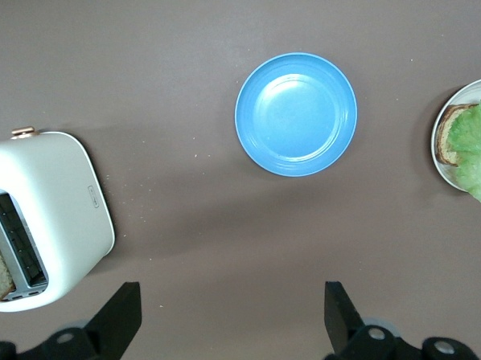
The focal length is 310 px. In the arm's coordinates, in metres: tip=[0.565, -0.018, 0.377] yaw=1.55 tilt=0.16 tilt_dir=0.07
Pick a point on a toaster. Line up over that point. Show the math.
Toaster: at (53, 227)
Going straight down, the gripper lands at: (243, 152)
Gap right in the picture ≈ -0.246 m
Gap up in the picture ≈ -0.064 m
Picture right, in the arm's axes = (cos(yaw), sin(yaw)) = (cos(1.55), sin(1.55)) = (0.021, 1.000)
Picture up, in the arm's axes = (-sin(yaw), cos(yaw)) = (-1.000, 0.021)
Move = gap right * picture right + gap up * picture up = -0.246 * (0.021, 1.000) + (-0.064) * (-1.000, 0.021) = (0.059, -0.247) m
Target = tip + move = (0.565, -0.018) + (0.059, -0.247) = (0.624, -0.265) m
Distance to move = sqrt(0.059^2 + (-0.247)^2) = 0.254 m
Lined up before moving (within 0.02 m)? 0.254 >= 0.02, so no
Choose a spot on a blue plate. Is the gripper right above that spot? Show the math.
Blue plate: at (296, 103)
Going straight down, the gripper lands at: (243, 152)
Gap right in the picture ≈ 0.087 m
Gap up in the picture ≈ 0.082 m
Picture right, in the arm's axes = (cos(yaw), sin(yaw)) = (cos(1.55), sin(1.55)) = (0.021, 1.000)
Picture up, in the arm's axes = (-sin(yaw), cos(yaw)) = (-1.000, 0.021)
Move = gap right * picture right + gap up * picture up = 0.087 * (0.021, 1.000) + 0.082 * (-1.000, 0.021) = (-0.080, 0.089) m
Target = tip + move = (0.565, -0.018) + (-0.080, 0.089) = (0.485, 0.071) m
Distance to move = sqrt((-0.080)^2 + 0.089^2) = 0.120 m
Lined up (within 0.02 m)? 0.120 >= 0.02, so no
